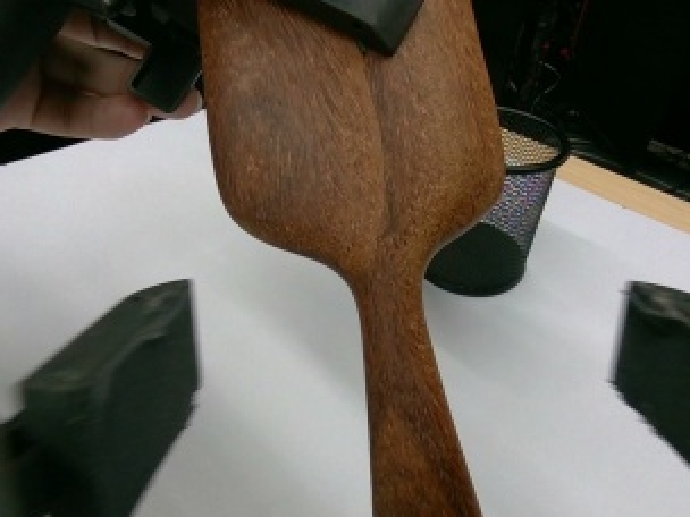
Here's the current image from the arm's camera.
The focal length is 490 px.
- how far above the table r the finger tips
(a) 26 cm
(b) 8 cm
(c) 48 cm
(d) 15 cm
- d
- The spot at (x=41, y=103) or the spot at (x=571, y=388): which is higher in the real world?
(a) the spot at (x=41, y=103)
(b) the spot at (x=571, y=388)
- a
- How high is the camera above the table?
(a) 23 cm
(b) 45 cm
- a
